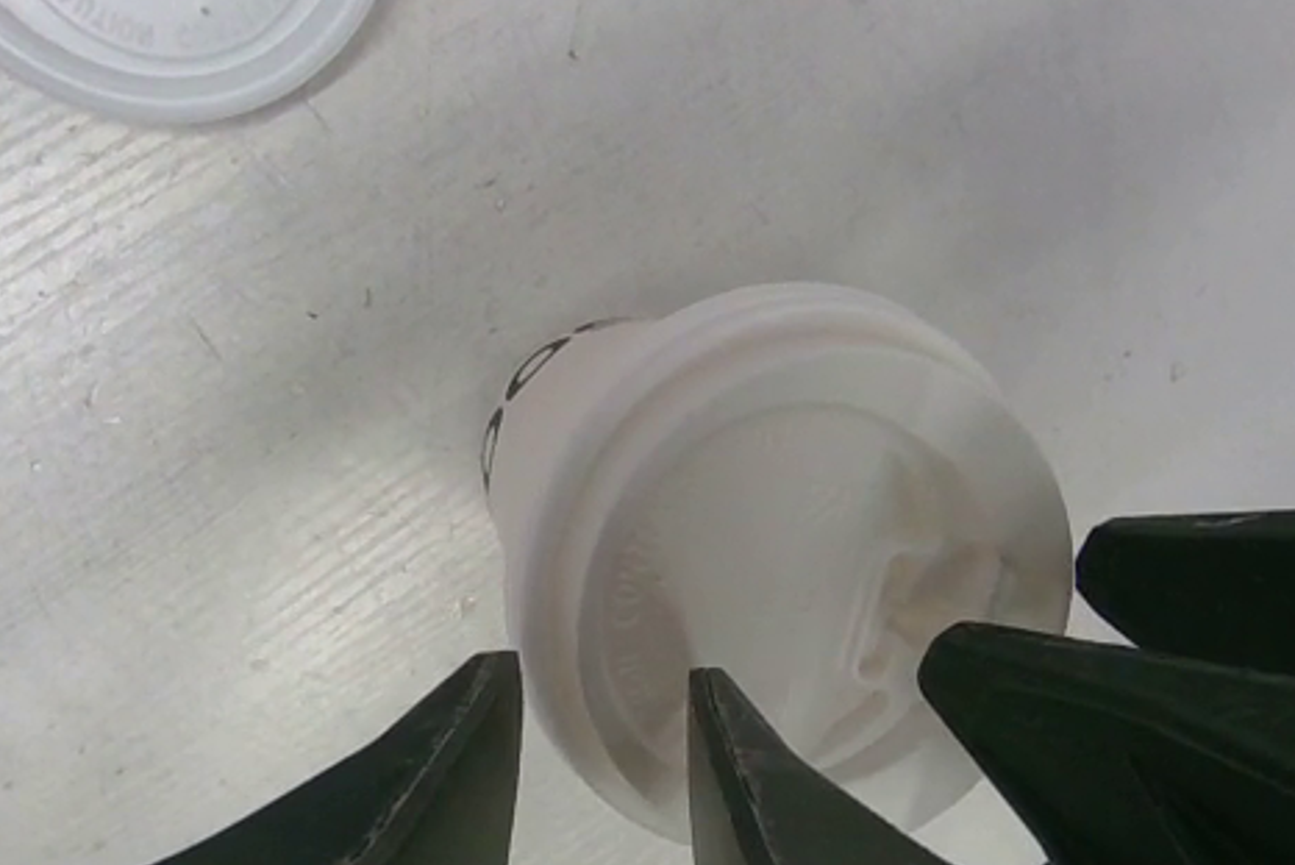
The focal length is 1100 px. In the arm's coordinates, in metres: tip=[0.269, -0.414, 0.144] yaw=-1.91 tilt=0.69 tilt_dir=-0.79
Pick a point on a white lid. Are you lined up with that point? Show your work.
White lid: at (157, 1)
Where the gripper would land if lowered vertically: (589, 671)
Offset right in the picture ≈ -0.054 m
Offset up in the picture ≈ 0.103 m
Picture right, in the arm's axes = (cos(yaw), sin(yaw)) = (cos(-1.91), sin(-1.91)) = (-0.333, -0.943)
Picture up, in the arm's axes = (-sin(yaw), cos(yaw)) = (0.943, -0.333)
Move = offset right · picture right + offset up · picture up = -0.054 · (-0.333, -0.943) + 0.103 · (0.943, -0.333) = (0.115, 0.017) m
New position = tip + move = (0.269, -0.414) + (0.115, 0.017) = (0.384, -0.397) m
Distance to move = √(0.115² + 0.017²) = 0.116 m
Lined up (within 0.02 m)? 0.116 ≥ 0.02, so no
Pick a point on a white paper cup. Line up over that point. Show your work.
White paper cup: at (773, 482)
Where the gripper would land if lowered vertically: (589, 671)
Offset right in the picture ≈ 0.026 m
Offset up in the picture ≈ 0.025 m
Picture right, in the arm's axes = (cos(yaw), sin(yaw)) = (cos(-1.91), sin(-1.91)) = (-0.333, -0.943)
Picture up, in the arm's axes = (-sin(yaw), cos(yaw)) = (0.943, -0.333)
Move = offset right · picture right + offset up · picture up = 0.026 · (-0.333, -0.943) + 0.025 · (0.943, -0.333) = (0.015, -0.033) m
New position = tip + move = (0.269, -0.414) + (0.015, -0.033) = (0.284, -0.447) m
Distance to move = √(0.015² + (-0.033)²) = 0.036 m
Already lined up (within 0.02 m)? 0.036 ≥ 0.02, so no
